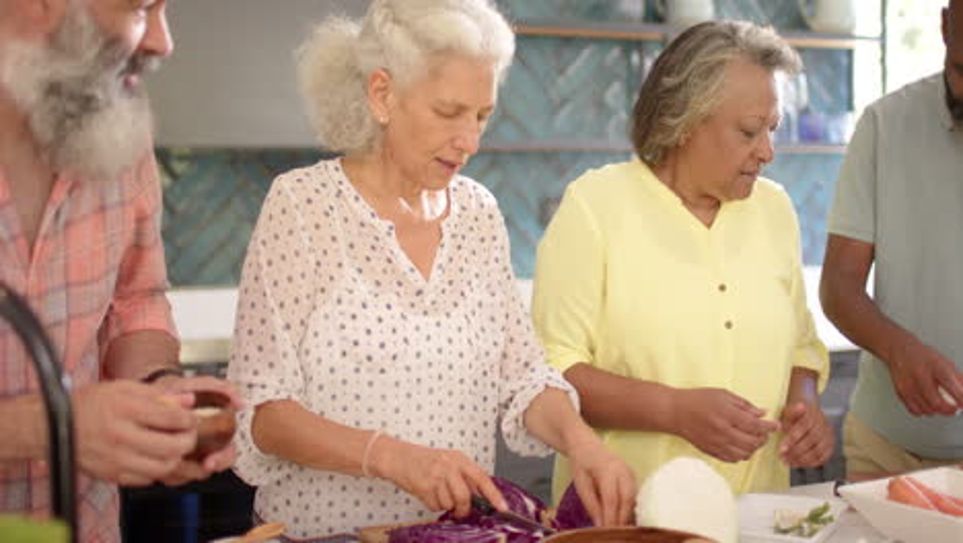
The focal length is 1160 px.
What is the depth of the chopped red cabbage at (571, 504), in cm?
158.7
